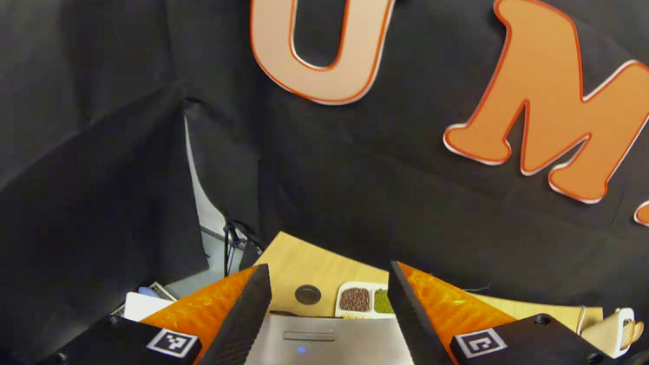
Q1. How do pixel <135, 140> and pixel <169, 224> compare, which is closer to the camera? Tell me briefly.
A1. Pixel <135, 140> sits closer.

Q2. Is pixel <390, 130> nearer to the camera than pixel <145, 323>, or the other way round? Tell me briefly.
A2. Pixel <145, 323>.

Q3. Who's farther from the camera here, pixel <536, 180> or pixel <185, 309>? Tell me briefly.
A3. The more distant is pixel <536, 180>.

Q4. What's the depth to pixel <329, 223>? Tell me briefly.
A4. Somewhere near 725 millimetres.

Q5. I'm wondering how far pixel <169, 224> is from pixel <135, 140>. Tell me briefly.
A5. It's about 429 millimetres.

